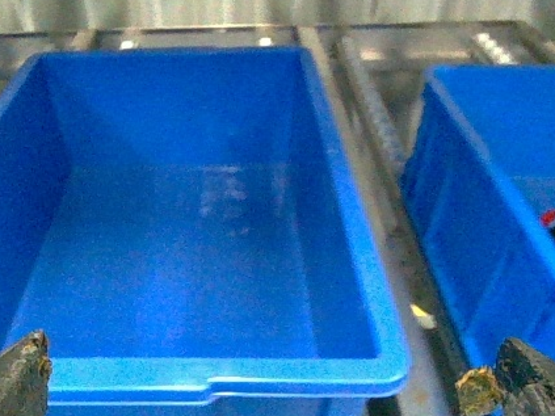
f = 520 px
Tell me how far into the scene the surface at (x=532, y=414) sits, measured from the camera. In centimeters, please. No need to be exact. Write numbers in words.
nine centimetres
Where along the depth axis is the surface at (x=12, y=357), counting from the camera in centimeters? No need to be exact. Write numbers in words.
eight centimetres
What is the depth value of the surface at (x=286, y=309) in centimeters? No need to be exact. Write numbers in words.
fifty-six centimetres
I want to know how far the surface at (x=532, y=414) is from the surface at (x=142, y=330). In centimeters, please. No need to be exact. Write numbers in words.
forty-seven centimetres
